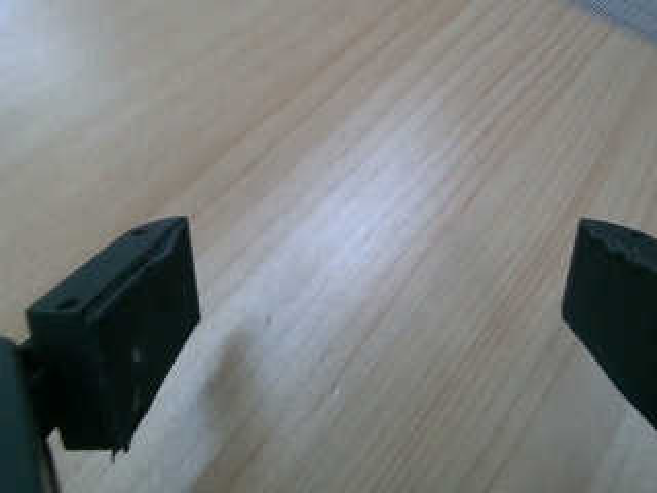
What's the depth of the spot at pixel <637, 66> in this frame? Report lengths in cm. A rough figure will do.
17 centimeters

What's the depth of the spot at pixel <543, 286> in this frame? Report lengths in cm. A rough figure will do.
13 centimeters

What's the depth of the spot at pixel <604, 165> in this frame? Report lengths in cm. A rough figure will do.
15 centimeters

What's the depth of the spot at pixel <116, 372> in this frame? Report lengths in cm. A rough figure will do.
7 centimeters

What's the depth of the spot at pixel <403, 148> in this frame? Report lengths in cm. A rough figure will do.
15 centimeters

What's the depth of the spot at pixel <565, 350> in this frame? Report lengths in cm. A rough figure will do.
12 centimeters

